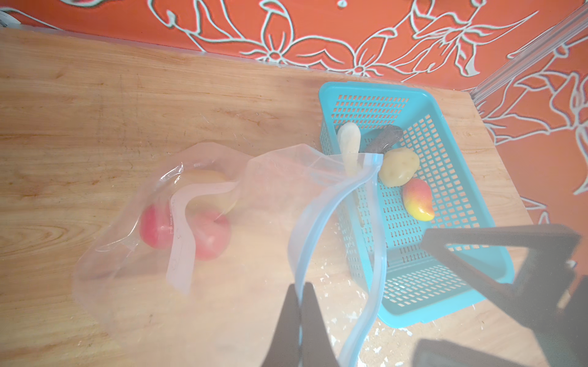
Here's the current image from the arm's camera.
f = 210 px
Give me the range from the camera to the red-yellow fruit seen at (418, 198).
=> 40.1 centimetres
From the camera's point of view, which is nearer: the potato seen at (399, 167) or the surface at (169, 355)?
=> the surface at (169, 355)
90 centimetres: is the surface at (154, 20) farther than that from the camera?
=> no
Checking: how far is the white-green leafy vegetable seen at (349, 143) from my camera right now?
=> 39.8 centimetres
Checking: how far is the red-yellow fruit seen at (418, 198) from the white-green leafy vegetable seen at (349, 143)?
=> 16.9 centimetres
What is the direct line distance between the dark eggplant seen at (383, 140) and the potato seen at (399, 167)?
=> 6.9 centimetres
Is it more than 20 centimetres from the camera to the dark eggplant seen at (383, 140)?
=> yes
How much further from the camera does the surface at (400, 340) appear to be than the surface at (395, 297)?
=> 4.7 centimetres
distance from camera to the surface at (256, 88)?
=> 44.8 centimetres
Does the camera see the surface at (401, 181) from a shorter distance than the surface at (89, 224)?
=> no
